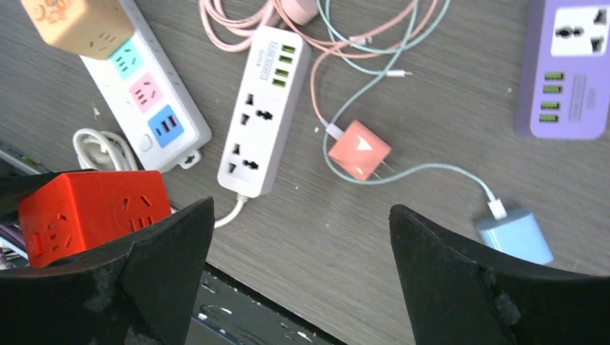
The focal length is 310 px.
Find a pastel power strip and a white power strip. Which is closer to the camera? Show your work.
Pastel power strip: at (164, 126), depth ≈ 32.3 cm
White power strip: at (280, 52), depth ≈ 28.2 cm
Comparison: 28.2 < 32.3
Closer: white power strip
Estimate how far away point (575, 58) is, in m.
0.23
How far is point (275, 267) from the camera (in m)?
0.34
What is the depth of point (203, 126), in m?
0.33
